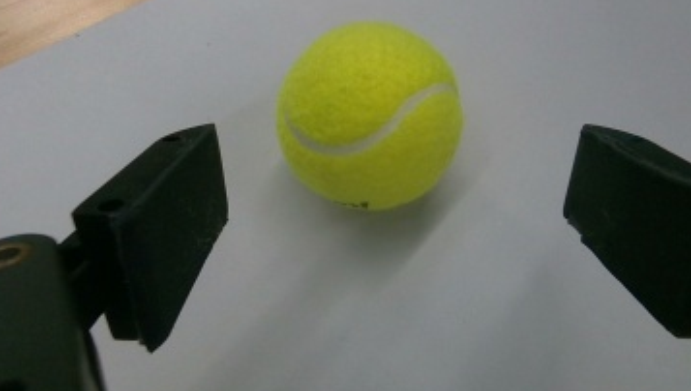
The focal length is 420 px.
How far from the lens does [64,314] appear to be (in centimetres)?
5.5

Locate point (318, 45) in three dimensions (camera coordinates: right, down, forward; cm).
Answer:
(-0.9, -4.8, 13.4)

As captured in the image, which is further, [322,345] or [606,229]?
[322,345]

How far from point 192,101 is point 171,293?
0.450 ft

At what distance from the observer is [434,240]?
0.540 ft

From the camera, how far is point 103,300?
0.240ft

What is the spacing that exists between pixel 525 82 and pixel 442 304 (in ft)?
0.41

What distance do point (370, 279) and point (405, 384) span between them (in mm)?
37

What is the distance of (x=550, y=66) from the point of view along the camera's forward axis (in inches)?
8.32

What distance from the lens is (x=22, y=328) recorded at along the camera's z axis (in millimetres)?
53

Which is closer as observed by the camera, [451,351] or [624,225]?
[624,225]

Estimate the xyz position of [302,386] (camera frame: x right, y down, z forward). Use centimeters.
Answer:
(-1.4, 6.3, 14.1)

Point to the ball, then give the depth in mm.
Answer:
[372,111], 122 mm

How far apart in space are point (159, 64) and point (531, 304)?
19.8 centimetres

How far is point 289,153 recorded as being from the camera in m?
0.14

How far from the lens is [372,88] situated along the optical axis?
0.12 metres

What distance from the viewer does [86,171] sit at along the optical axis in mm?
179

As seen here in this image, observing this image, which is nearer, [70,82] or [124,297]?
[124,297]
